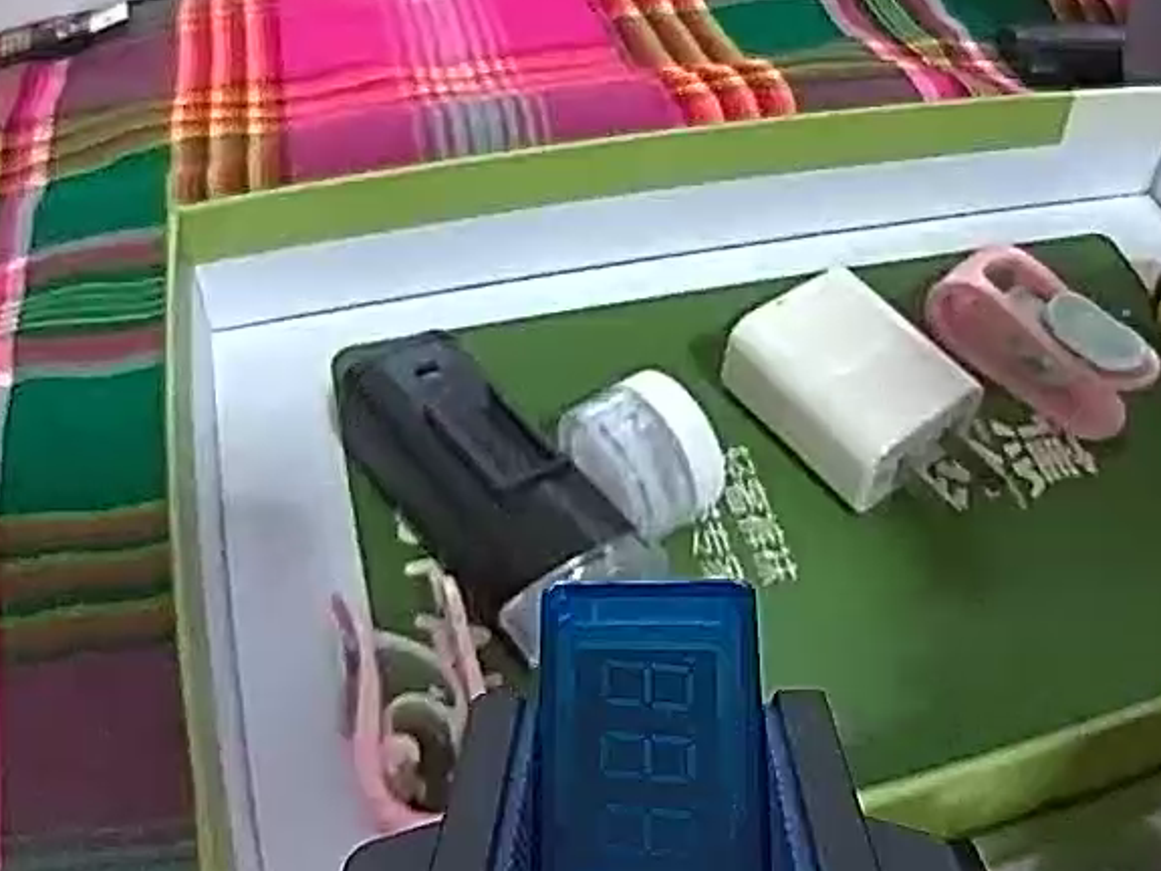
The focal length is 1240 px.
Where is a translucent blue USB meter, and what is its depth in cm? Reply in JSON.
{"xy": [656, 819], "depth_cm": 10.8}
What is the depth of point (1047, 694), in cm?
20.6
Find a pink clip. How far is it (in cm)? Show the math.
Location: (992, 309)
Opposite edges: (947, 273), (1125, 402)
Apparent size = √((1125 - 947)² + (402 - 273)²) = 220 px
Physical size ≈ 4.5 cm
Depth = focal length × physical size / apparent size = 1240 × 4.5 / 220 = 25.4 cm
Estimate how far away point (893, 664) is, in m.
0.209
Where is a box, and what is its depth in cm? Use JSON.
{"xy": [297, 273], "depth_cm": 24.8}
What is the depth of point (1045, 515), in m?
0.232
